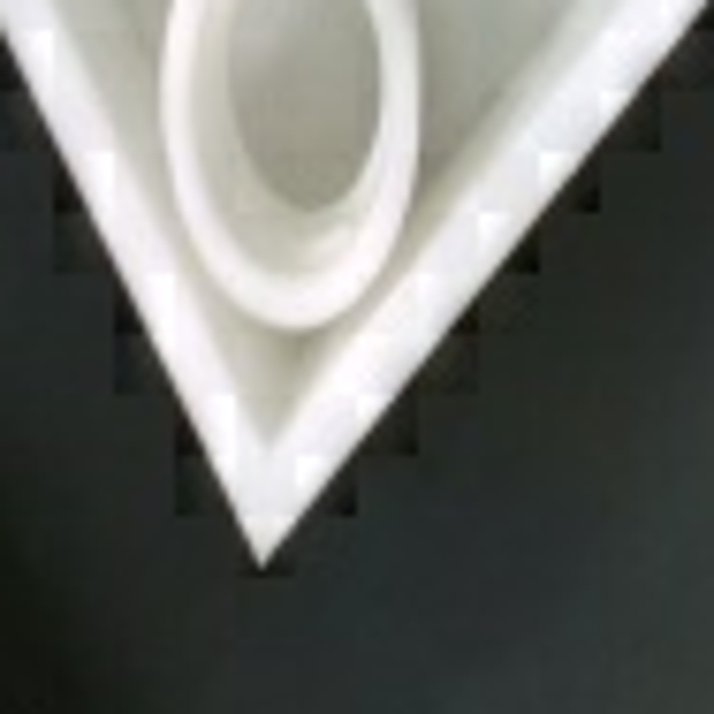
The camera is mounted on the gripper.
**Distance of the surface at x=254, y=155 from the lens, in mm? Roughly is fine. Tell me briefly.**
Looks like 180 millimeters.

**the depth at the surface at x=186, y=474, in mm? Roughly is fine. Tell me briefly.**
193 millimeters from the camera.

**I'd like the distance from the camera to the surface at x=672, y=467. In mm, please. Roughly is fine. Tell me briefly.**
Somewhere near 188 millimeters.

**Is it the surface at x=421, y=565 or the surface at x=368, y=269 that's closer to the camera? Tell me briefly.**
The surface at x=368, y=269, by the look of it.

